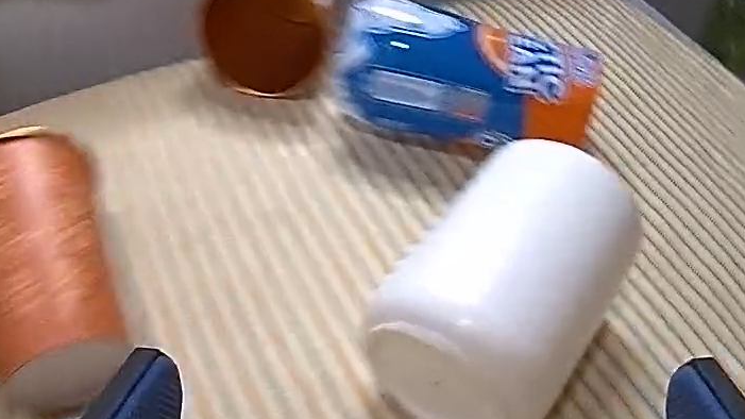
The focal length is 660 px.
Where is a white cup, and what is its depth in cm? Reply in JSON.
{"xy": [488, 314], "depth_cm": 18.3}
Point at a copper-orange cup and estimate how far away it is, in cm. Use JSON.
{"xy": [16, 203], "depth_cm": 18.9}
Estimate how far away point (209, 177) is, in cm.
29.4
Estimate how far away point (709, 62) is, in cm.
43.6
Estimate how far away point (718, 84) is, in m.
0.419
